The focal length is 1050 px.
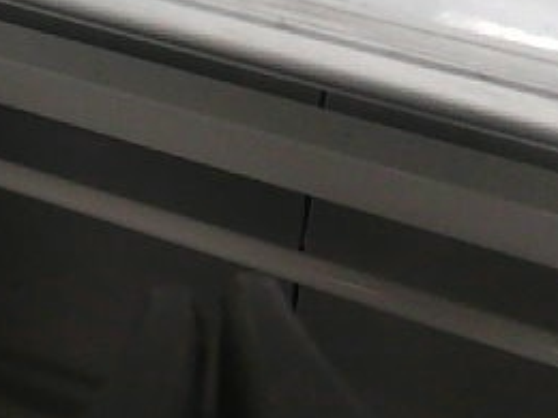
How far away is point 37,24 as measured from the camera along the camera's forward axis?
0.267 metres

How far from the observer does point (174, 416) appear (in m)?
0.087

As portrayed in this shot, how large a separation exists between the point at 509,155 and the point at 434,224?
0.044 metres

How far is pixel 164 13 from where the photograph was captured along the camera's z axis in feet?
0.812

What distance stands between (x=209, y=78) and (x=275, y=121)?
21mm

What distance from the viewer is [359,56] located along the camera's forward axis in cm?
23.8

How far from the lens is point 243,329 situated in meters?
0.102

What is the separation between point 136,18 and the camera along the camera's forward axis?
0.251 metres

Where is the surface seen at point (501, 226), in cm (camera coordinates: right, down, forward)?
(5.6, 0.4, 27.3)

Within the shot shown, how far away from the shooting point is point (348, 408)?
89mm

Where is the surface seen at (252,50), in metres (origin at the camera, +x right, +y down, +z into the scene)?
(-0.006, -0.037, 0.245)

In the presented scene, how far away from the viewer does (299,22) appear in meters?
0.242

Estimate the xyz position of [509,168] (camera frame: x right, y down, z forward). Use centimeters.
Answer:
(5.4, -1.0, 24.9)

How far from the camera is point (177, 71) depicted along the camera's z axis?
263 mm
